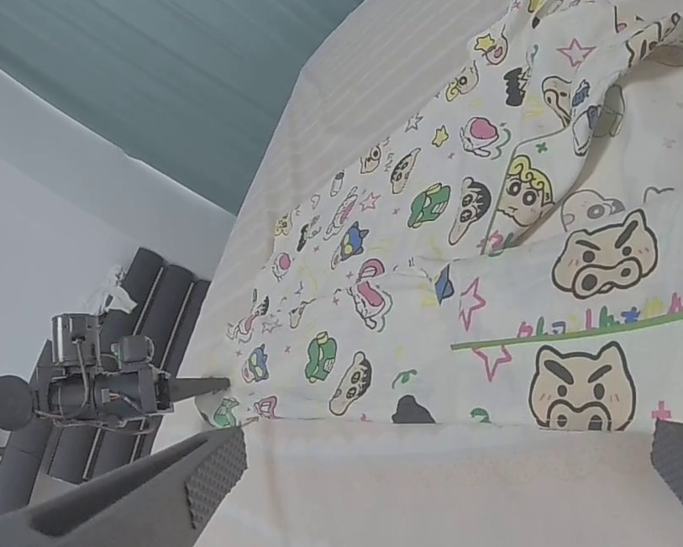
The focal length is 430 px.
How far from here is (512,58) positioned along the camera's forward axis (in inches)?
13.18

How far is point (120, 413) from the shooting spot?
1.551ft

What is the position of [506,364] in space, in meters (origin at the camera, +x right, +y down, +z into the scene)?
(0.074, 0.043, 0.188)

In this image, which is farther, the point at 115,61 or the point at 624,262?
the point at 115,61

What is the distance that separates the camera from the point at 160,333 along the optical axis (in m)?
2.166

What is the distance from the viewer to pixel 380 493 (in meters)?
0.263

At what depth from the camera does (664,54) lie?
19.5 centimetres

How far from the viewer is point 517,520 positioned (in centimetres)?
18.0

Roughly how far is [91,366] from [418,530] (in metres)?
0.413

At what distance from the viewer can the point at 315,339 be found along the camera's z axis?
399 millimetres

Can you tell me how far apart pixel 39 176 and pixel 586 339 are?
8.210ft

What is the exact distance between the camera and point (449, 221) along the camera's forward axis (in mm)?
329

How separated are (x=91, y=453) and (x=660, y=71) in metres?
2.265

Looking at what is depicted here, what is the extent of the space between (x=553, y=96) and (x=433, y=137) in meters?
0.173

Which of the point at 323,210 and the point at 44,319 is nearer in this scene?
the point at 323,210

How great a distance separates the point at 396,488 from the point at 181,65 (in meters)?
2.082

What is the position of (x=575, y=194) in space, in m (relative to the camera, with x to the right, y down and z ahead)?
(0.140, -0.046, 0.232)

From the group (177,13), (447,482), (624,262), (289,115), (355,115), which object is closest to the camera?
(624,262)

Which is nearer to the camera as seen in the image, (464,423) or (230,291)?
(464,423)

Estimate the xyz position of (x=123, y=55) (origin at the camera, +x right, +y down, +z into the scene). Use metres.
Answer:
(-1.068, -0.968, 1.829)

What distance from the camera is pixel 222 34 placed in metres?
1.706

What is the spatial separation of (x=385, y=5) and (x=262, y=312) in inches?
32.75

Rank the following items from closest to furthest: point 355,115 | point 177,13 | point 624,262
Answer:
point 624,262
point 355,115
point 177,13
